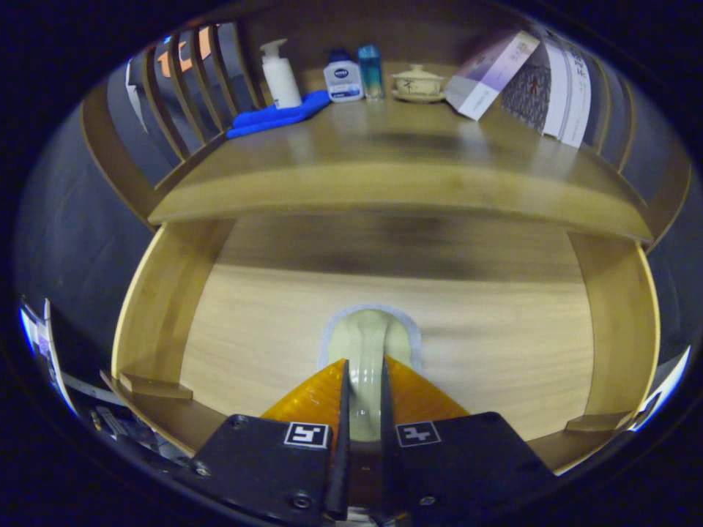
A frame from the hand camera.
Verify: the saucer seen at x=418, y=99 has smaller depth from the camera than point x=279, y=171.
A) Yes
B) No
B
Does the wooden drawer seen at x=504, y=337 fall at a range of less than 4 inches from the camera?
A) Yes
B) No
B
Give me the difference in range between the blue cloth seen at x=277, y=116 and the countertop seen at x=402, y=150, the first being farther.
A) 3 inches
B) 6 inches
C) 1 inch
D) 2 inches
A
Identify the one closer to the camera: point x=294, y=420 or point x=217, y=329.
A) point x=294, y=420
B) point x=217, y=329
A
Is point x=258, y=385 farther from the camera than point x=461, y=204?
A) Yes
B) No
A
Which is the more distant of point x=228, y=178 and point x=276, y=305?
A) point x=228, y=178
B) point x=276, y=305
B
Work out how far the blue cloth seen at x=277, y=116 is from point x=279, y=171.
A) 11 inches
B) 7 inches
B
